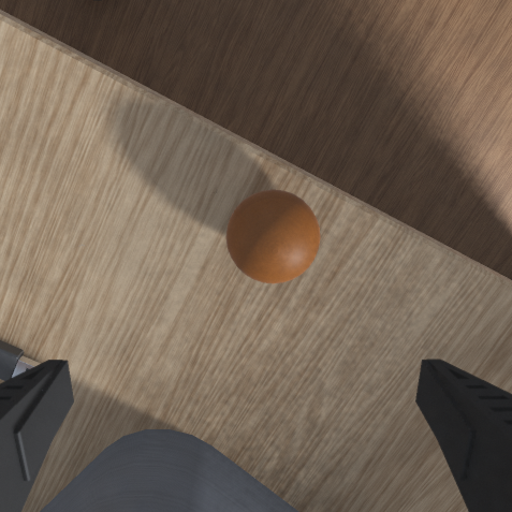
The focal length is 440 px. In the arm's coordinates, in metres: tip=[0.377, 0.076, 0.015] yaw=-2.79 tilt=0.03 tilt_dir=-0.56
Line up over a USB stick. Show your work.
USB stick: at (0, 359)
Going straight down, the gripper lands at: (247, 261)
Offset right in the image ≈ -0.125 m
Offset up in the image ≈ -0.051 m
Image right, in the arm's axes = (cos(yaw), sin(yaw)) = (cos(-2.79), sin(-2.79)) = (-0.939, -0.344)
Image up, in the arm's axes = (-sin(yaw), cos(yaw)) = (0.344, -0.939)
Move = offset right × image right + offset up × image up = -0.125 × (-0.939, -0.344) + (-0.051) × (0.344, -0.939) = (0.100, 0.091) m
Goal = tip + move = (0.377, 0.076) + (0.100, 0.091) = (0.477, 0.167) m
Length of the move = √(0.100² + 0.091²) = 0.135 m
Lined up to begin with (within 0.02 m)? 0.135 ≥ 0.02, so no
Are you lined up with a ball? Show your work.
Ball: at (273, 236)
Going straight down, the gripper lands at: (247, 261)
Offset right in the image ≈ 0.010 m
Offset up in the image ≈ 0.023 m
Image right, in the arm's axes = (cos(yaw), sin(yaw)) = (cos(-2.79), sin(-2.79)) = (-0.939, -0.344)
Image up, in the arm's axes = (-sin(yaw), cos(yaw)) = (0.344, -0.939)
Move = offset right × image right + offset up × image up = 0.010 × (-0.939, -0.344) + 0.023 × (0.344, -0.939) = (-0.001, -0.025) m
Goal = tip + move = (0.377, 0.076) + (-0.001, -0.025) = (0.376, 0.051) m
Length of the move = √((-0.001)² + (-0.025)²) = 0.025 m
Lined up (within 0.02 m)? 0.025 ≥ 0.02, so no
